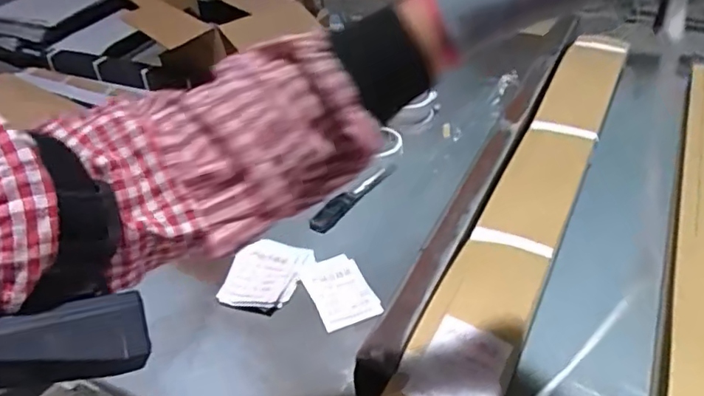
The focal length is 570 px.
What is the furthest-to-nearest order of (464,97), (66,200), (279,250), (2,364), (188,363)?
1. (464,97)
2. (279,250)
3. (188,363)
4. (66,200)
5. (2,364)

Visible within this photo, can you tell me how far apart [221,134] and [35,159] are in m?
0.101

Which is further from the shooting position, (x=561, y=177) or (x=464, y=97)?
(x=464, y=97)

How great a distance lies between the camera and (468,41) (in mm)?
315

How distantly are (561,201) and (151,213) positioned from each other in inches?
25.41

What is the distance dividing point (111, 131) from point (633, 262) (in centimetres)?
76.5

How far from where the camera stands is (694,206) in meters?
0.749

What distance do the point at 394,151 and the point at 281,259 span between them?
316 mm

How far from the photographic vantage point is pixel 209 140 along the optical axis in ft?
1.015

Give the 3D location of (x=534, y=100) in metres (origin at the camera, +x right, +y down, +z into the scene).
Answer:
(0.310, -0.165, 0.970)

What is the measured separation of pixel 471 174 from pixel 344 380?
34.2 centimetres

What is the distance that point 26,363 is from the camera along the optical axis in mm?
232

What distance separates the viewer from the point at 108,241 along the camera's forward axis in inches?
10.16

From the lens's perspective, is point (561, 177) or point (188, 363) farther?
point (561, 177)

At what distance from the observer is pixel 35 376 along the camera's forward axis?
24.1cm

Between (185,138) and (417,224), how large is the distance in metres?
0.611

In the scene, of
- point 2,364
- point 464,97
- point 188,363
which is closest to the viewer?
point 2,364

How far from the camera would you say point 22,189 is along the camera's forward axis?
8.76 inches

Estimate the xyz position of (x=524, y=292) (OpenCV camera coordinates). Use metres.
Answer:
(0.195, 0.107, 0.648)

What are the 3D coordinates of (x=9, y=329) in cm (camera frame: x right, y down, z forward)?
(-13.8, 5.3, 23.2)

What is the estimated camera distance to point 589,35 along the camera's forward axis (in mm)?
1156

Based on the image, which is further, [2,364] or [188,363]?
[188,363]

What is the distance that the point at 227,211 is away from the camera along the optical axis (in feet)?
1.018
